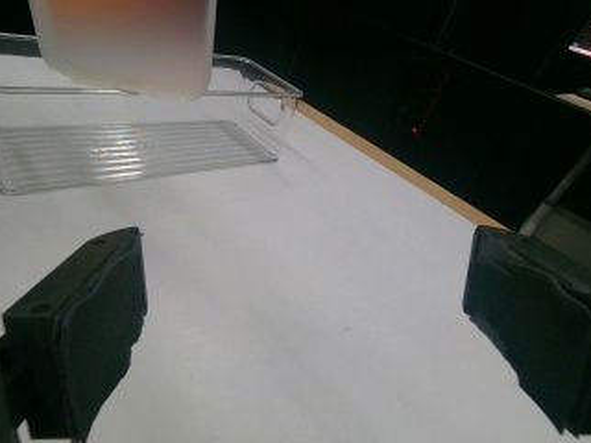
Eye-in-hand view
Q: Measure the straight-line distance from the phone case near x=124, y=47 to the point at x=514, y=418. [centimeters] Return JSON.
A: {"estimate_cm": 27.9}
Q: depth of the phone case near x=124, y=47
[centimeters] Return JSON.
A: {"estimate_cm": 16.1}
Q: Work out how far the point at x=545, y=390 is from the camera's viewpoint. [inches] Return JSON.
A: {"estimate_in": 2.9}
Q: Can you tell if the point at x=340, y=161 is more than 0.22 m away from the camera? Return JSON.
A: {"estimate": true}
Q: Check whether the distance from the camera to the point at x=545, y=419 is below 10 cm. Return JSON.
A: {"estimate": false}
